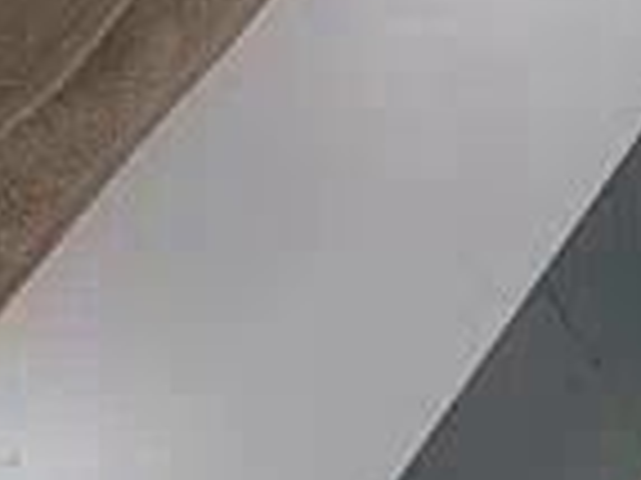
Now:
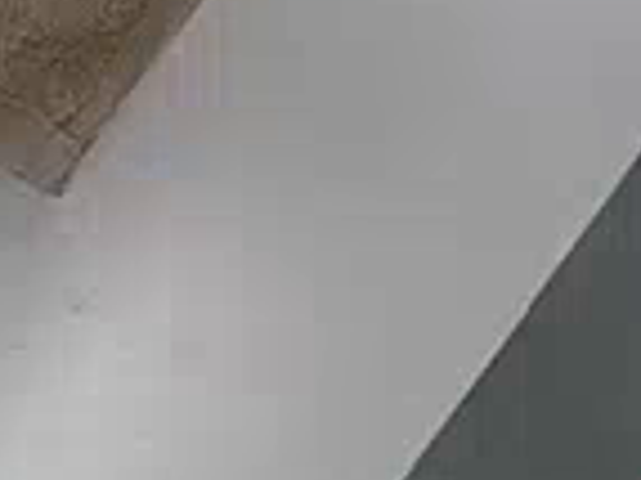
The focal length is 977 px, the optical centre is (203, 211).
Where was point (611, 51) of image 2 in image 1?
[475, 244]
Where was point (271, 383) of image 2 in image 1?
out of view
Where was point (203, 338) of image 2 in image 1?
out of view
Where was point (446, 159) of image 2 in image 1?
[331, 336]
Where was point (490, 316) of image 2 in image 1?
[371, 477]
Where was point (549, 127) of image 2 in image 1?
[422, 309]
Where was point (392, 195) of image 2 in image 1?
[283, 368]
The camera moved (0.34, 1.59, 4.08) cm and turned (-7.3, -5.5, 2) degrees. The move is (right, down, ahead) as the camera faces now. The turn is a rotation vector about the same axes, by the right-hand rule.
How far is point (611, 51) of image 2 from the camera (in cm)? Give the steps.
Same point in image 1: (475, 244)
Lens distortion: small
Corrected for the turn = (475, 244) rotated by (7.3, 5.5, -2) degrees = (580, 107)
Parallax in y = 107 - 51 = 56 px
Pixels from centre = 107 - 211 = -104 px
Depth = (focal length × move down - pixels from centre × move ahead) / parallax = (977 × 1.59 - (-104) × 4.08) / 56 = (1553.43 - (-424.32)) / 56 = 1977.75 / 56 = 35.3 cm
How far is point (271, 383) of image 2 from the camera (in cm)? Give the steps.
Same point in image 1: out of view, so can't triangulate
Estimated depth ≈ 32.9 cm
